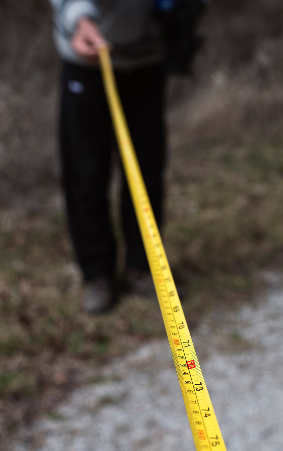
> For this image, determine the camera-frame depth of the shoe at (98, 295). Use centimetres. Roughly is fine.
269 cm
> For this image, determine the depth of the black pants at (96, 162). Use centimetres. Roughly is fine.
258 cm
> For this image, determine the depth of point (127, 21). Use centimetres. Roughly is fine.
240 cm
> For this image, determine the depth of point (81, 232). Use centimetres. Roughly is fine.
265 cm
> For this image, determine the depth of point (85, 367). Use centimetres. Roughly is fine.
240 cm
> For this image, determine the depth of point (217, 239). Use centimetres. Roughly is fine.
329 cm
